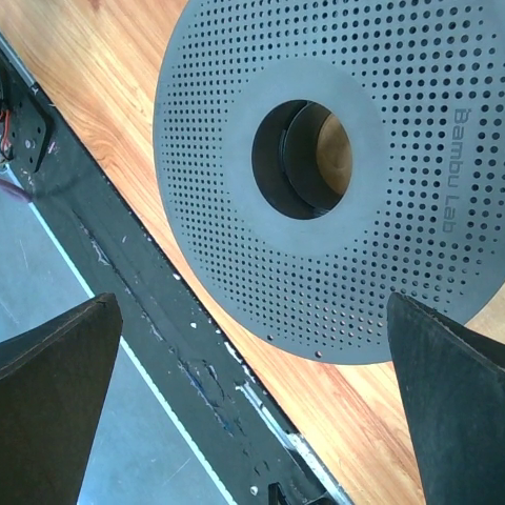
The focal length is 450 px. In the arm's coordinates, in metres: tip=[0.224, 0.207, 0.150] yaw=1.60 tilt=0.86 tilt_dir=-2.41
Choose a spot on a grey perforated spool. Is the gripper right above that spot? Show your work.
Grey perforated spool: at (432, 73)
Going straight down, the gripper lands at: (337, 256)
Gap right in the image ≈ 0.036 m
Gap up in the image ≈ 0.075 m
Image right, in the arm's axes = (cos(yaw), sin(yaw)) = (cos(1.60), sin(1.60)) = (-0.029, 1.000)
Image up, in the arm's axes = (-sin(yaw), cos(yaw)) = (-1.000, -0.029)
Move = gap right × image right + gap up × image up = 0.036 × (-0.029, 1.000) + 0.075 × (-1.000, -0.029) = (-0.076, 0.034) m
Goal = tip + move = (0.224, 0.207) + (-0.076, 0.034) = (0.148, 0.241) m
Distance to move = √((-0.076)² + 0.034²) = 0.083 m
Lined up (within 0.02 m)? 0.083 ≥ 0.02, so no
